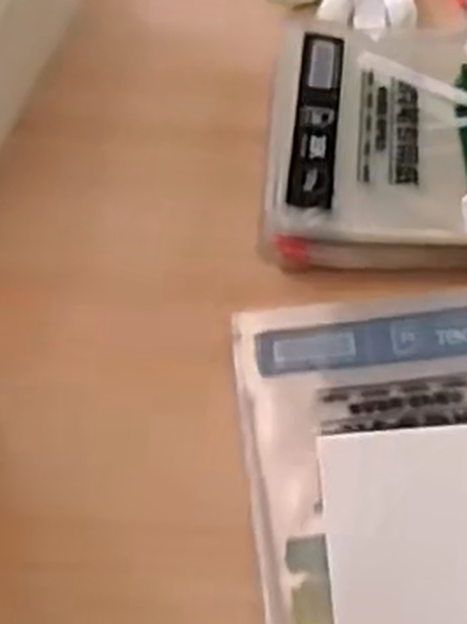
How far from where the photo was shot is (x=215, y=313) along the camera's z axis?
0.67 meters

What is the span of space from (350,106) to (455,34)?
0.13 m

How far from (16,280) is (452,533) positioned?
31.9cm

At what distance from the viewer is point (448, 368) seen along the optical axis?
627 mm

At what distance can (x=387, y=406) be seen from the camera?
612 mm

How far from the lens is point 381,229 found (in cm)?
66.7

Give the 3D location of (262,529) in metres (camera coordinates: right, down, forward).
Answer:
(0.017, 0.123, 0.562)

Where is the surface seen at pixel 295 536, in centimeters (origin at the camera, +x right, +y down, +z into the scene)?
(3.6, 12.7, 56.2)

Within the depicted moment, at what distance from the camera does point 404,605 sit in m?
0.55

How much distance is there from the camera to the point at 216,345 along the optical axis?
0.67 m

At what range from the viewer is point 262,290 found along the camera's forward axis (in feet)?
2.24

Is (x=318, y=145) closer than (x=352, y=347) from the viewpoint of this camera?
No

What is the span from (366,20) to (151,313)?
0.33 m

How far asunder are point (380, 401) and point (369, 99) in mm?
248

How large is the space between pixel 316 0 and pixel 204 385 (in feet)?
1.21

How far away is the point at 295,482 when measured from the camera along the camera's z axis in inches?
22.85

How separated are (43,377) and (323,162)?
243 mm

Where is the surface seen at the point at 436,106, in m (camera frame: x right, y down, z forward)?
(0.151, -0.153, 0.730)

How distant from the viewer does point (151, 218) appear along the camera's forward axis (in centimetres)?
69.9
